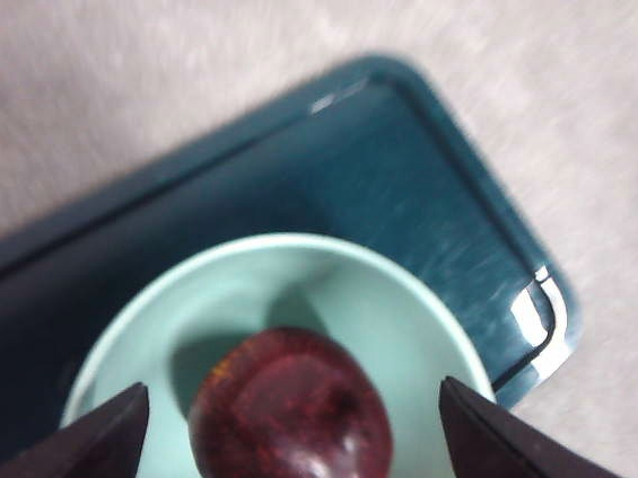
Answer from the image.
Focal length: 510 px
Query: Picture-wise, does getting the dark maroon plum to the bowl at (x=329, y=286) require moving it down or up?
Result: up
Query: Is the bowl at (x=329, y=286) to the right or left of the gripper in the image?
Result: right
